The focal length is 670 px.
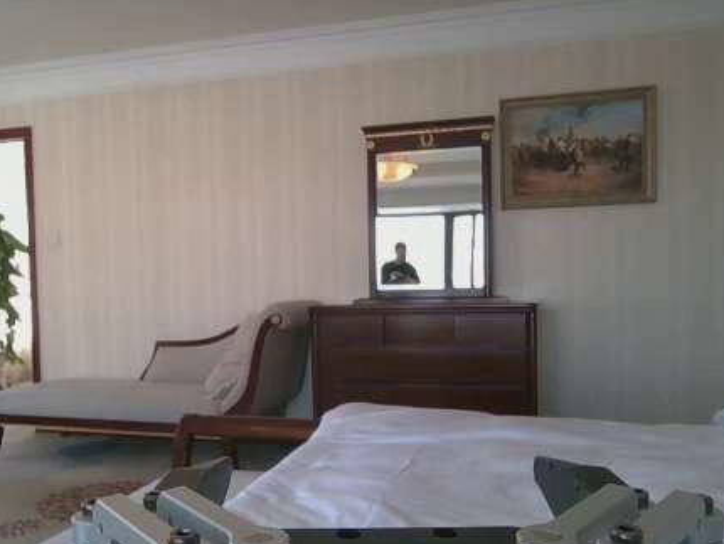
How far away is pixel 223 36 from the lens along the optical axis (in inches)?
157.49

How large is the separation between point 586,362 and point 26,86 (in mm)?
3949

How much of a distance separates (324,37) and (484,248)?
1.543 meters

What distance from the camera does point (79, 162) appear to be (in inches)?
170.87

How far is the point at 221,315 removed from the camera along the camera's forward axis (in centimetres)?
409.9

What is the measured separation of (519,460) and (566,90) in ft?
9.228

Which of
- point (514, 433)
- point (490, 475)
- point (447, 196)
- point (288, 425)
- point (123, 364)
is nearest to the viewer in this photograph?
point (490, 475)

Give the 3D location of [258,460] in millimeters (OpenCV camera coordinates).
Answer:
(-554, 1008, 3473)

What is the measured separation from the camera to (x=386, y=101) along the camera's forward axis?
387.3cm

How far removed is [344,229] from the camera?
3924mm

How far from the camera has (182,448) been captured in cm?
198.0

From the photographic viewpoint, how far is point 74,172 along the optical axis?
4.346m

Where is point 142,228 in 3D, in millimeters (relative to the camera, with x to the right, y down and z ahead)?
(-1403, -276, 4229)

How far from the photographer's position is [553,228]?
364.5cm

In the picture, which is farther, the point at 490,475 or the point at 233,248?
the point at 233,248

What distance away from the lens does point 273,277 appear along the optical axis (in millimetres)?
4022

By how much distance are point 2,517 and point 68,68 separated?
290.5cm

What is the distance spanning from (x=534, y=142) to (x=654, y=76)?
2.206 ft

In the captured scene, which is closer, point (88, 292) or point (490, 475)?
point (490, 475)

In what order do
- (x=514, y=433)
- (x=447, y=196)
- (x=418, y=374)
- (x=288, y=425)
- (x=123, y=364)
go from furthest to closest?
1. (x=123, y=364)
2. (x=447, y=196)
3. (x=418, y=374)
4. (x=288, y=425)
5. (x=514, y=433)

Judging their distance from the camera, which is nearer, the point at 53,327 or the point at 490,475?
the point at 490,475

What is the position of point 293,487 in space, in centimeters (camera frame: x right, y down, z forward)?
(-12.7, 40.1, 120.5)

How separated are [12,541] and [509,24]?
3.452m
